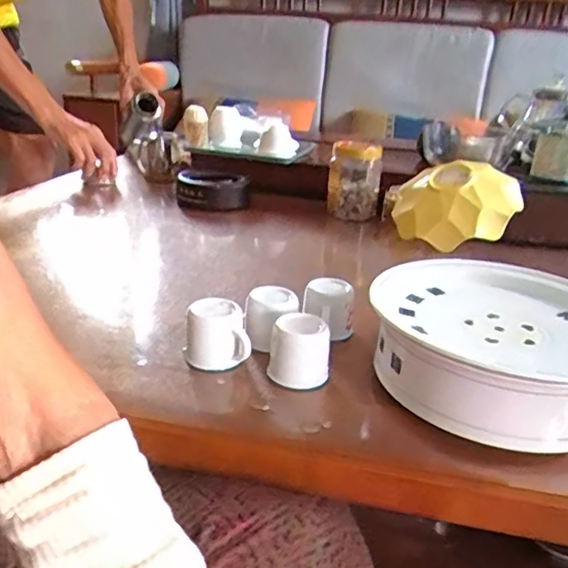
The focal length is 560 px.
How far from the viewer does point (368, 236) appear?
983 mm

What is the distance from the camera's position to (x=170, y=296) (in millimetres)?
1336

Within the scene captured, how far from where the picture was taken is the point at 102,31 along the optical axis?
6.644 feet

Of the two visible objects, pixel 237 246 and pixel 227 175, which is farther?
pixel 237 246

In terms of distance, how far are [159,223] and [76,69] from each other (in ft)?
3.896

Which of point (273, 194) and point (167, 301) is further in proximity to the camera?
point (167, 301)

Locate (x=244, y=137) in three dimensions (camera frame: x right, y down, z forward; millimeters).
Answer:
(-89, -332, 1263)

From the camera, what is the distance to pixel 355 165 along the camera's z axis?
1.000 metres

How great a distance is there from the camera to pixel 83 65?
6.783 feet

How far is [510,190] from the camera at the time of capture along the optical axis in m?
0.906

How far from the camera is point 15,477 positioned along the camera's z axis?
0.262 metres

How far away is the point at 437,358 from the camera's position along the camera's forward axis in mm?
409

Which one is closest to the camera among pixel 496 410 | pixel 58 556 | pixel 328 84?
pixel 58 556

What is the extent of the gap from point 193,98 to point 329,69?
2.027 ft

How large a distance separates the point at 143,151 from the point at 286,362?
0.858 meters

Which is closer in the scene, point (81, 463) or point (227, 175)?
point (81, 463)

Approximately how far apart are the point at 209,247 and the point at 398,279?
796mm

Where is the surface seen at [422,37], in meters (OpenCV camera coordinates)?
(0.506, -0.899, 2.040)

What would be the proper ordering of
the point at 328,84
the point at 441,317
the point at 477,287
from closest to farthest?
the point at 441,317 → the point at 477,287 → the point at 328,84

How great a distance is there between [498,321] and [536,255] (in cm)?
49.0

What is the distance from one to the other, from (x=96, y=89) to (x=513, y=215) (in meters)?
1.721

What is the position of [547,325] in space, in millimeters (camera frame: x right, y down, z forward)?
(236, 37, 501)

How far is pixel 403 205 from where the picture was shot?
38.65 inches
